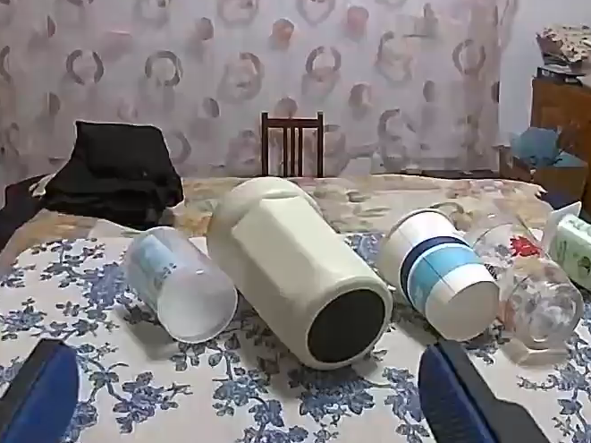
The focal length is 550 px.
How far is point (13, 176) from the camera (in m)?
2.22
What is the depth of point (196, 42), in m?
2.08
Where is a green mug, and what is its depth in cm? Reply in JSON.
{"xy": [586, 253], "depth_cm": 38.6}
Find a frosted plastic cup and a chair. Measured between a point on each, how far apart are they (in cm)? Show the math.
Frosted plastic cup: at (180, 285), depth ≈ 34.8 cm
Chair: at (293, 143), depth ≈ 221.4 cm
Offset across the image ≈ 36.2 cm
Depth offset = 221.4 - 34.8 = 186.6 cm
Total distance = √(offset across the image² + depth offset²) = √(36.2² + 186.6²) = 190.1 cm
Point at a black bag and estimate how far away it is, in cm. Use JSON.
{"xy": [117, 168], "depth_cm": 129.3}
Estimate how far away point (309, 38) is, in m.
2.10
